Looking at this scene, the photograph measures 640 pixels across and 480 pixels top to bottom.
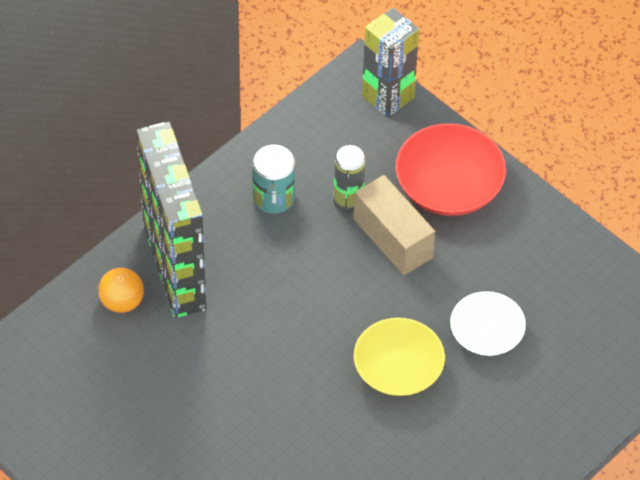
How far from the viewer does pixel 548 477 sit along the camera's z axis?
4.16m

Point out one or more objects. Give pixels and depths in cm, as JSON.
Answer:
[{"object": "bowl", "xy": [488, 323], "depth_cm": 431.8}]

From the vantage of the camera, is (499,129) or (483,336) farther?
(499,129)

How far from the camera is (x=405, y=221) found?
4341mm

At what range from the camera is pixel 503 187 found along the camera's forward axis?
14.717 feet

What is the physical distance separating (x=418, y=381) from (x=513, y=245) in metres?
0.33

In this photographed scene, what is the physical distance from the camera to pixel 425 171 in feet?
14.75

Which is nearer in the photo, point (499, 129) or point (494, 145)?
point (494, 145)

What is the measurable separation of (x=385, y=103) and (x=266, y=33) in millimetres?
1127

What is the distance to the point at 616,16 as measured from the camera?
223.02 inches

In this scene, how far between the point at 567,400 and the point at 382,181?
502mm

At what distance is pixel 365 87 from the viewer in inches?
179.74

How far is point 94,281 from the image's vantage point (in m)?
4.36

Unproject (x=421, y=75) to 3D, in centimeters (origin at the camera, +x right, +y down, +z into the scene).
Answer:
(22.2, -36.1, 556.2)

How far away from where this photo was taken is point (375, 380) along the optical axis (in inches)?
167.09

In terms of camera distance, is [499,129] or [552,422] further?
[499,129]

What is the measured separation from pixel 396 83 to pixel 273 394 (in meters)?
0.64

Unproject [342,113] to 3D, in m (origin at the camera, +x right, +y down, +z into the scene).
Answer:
(0.041, -0.228, 4.574)
